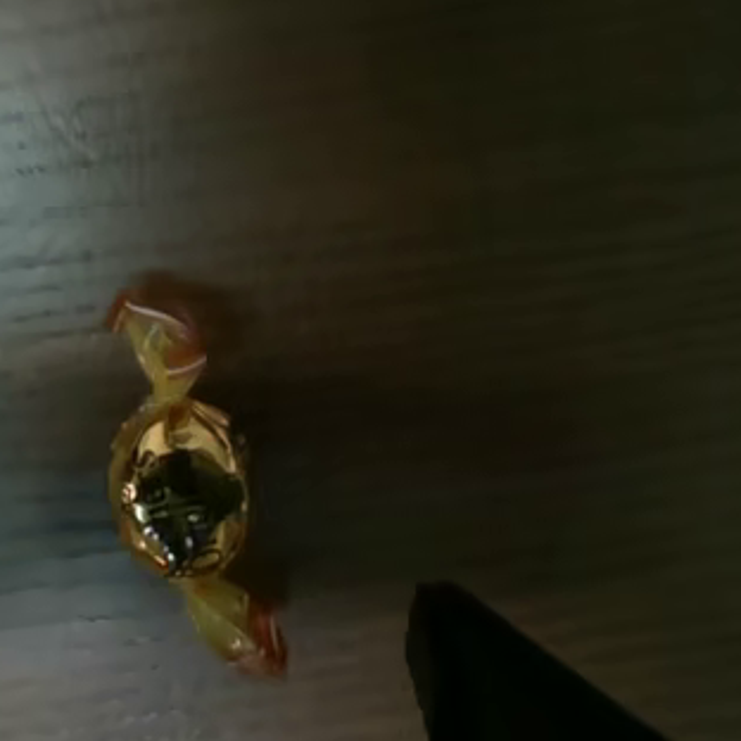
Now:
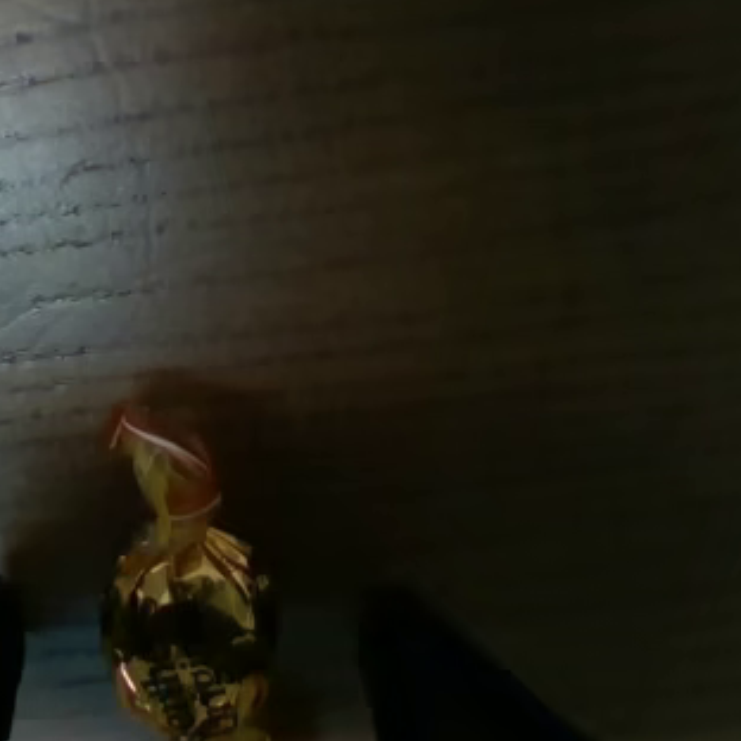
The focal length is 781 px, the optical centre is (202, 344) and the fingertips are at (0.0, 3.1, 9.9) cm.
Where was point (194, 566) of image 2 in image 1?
[185, 424]
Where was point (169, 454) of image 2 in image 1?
[163, 324]
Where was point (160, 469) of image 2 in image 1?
[156, 341]
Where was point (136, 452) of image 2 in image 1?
[134, 333]
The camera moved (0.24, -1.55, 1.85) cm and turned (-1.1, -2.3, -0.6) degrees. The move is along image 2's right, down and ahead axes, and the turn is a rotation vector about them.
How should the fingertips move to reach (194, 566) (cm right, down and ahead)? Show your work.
Match in image 1: (185, 424)
Lens distortion: small
Without the rotation = (185, 424) rotated by (1.1, 2.3, 0.6) degrees = (216, 409)
Disparity in y = 409 - 566 = -157 px
Pixels from centre = 409 - 344 = 65 px
Depth = (focal length * move down - pixels from centre * move ahead) / disparity = (781 * (-1.55) - 65 * 1.85) / (-157) = (-1210.55 - 120.25) / (-157) = -1330.8 / (-157) = 8.5 cm
Right of the camera = (x - centre x) * depth / focal length = (194 - 202) * 8.5 / 781 = -0.1 cm
Down from the camera = (y - centre y) * depth / focal length = (566 - 344) * 8.5 / 781 = 2.4 cm
From the fingertips = (right, down, depth) - fingertips = (-0.1, 2.4, 8.5) - (0.0, 3.1, 9.9) = (-0.1, -0.7, -1.4) cm
Is that point where the fingertips would close? maybe
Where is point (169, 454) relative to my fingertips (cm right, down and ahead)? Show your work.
Match in image 1: (163, 324)
Lens distortion: small
Without the rotation = (163, 324) rotated by (1.1, 2.3, 0.6) degrees = (195, 309)
Disparity in y = 309 - 454 = -145 px
Pixels from centre = 309 - 344 = -35 px
Depth = (focal length * move down - pixels from centre * move ahead) / disparity = (781 * (-1.55) - (-35) * 1.85) / (-145) = (-1210.55 - (-64.75)) / (-145) = -1145.8 / (-145) = 7.9 cm
Right of the camera = (x - centre x) * depth / focal length = (169 - 202) * 7.9 / 781 = -0.3 cm
Down from the camera = (y - centre y) * depth / focal length = (454 - 344) * 7.9 / 781 = 1.1 cm
From the fingertips = (right, down, depth) - fingertips = (-0.3, 1.1, 7.9) - (0.0, 3.1, 9.9) = (-0.3, -2.0, -2.0) cm
Is that point where the fingertips would close? no
